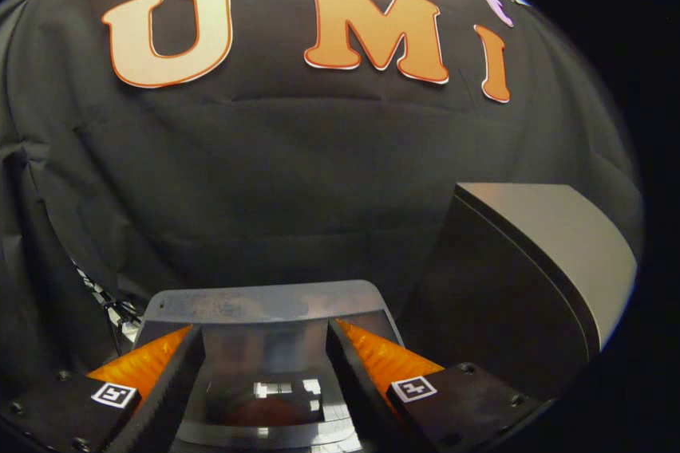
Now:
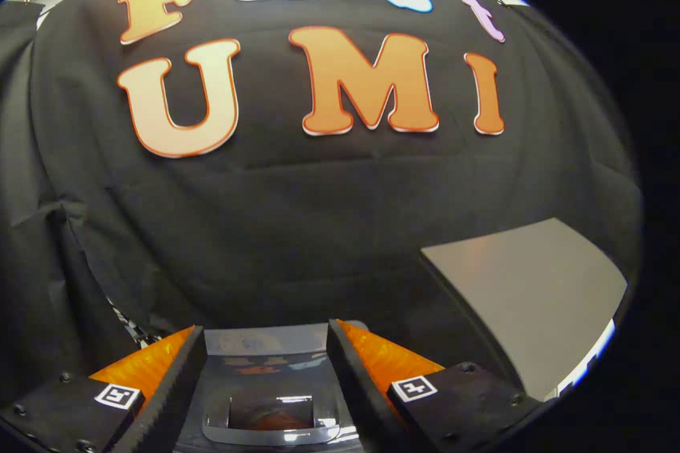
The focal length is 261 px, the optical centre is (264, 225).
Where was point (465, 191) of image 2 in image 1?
[471, 151]
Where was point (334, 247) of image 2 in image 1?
[329, 198]
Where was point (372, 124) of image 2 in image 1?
[380, 66]
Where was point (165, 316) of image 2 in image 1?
[135, 277]
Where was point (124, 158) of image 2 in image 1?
[98, 95]
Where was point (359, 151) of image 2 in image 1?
[365, 92]
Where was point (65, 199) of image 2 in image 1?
[27, 141]
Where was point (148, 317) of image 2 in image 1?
[115, 278]
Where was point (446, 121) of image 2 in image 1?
[456, 78]
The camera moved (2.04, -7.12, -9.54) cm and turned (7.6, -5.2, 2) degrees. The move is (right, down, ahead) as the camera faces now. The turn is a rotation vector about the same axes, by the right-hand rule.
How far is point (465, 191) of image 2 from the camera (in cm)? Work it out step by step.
In image 1: (471, 151)
Lens distortion: too large to triangulate
Depth by eye ~ 60.0 cm
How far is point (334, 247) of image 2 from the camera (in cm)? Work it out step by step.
In image 1: (329, 198)
Lens distortion: small
Corrected for the turn = (329, 198) rotated by (-7.6, 5.2, -2) degrees = (354, 230)
Parallax in x = 354 - 334 = 20 px
Pixels from centre = 354 - 264 = 90 px
Depth = (focal length * move right - pixels from centre * move ahead) / parallax = (261 * 2.04 - 90 * (-9.54)) / 20 = (532.44 - (-858.6)) / 20 = 1391.04 / 20 = 69.6 cm
